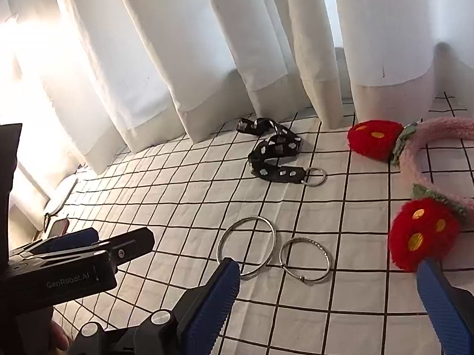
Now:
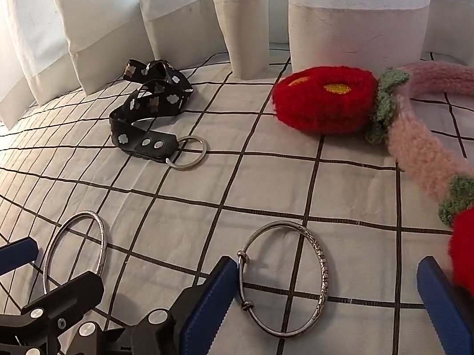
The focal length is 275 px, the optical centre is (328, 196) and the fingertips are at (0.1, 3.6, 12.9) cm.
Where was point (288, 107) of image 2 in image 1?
[355, 145]
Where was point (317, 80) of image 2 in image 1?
[368, 129]
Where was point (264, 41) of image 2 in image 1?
[340, 105]
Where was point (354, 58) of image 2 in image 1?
[393, 111]
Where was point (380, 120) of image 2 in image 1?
[395, 153]
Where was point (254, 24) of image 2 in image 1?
[334, 95]
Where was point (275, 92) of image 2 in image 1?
[348, 137]
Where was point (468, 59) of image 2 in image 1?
[464, 97]
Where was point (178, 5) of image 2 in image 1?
[273, 79]
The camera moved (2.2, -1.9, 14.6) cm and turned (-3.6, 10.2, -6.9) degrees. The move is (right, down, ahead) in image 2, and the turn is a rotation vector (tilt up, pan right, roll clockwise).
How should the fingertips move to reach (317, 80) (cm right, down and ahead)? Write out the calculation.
In image 1: (368, 129)
Lens distortion: too large to triangulate
Depth by eye ≈ 14.7 cm
Right of the camera ≈ -0.6 cm
Down from the camera ≈ -6.7 cm
From the fingertips = (right, down, depth) − fingertips = (-0.6, -6.7, 14.7) − (0.1, 3.6, 12.9) = (-0.7, -10.3, 1.8) cm
Between the fingers? no
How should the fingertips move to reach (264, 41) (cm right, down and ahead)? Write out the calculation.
In image 1: (340, 105)
Lens distortion: too large to triangulate
Depth by eye ≈ 19.3 cm
Right of the camera ≈ -5.2 cm
Down from the camera ≈ -12.6 cm
From the fingertips = (right, down, depth) − fingertips = (-5.2, -12.6, 19.3) − (0.1, 3.6, 12.9) = (-5.3, -16.2, 6.4) cm
Between the fingers? no
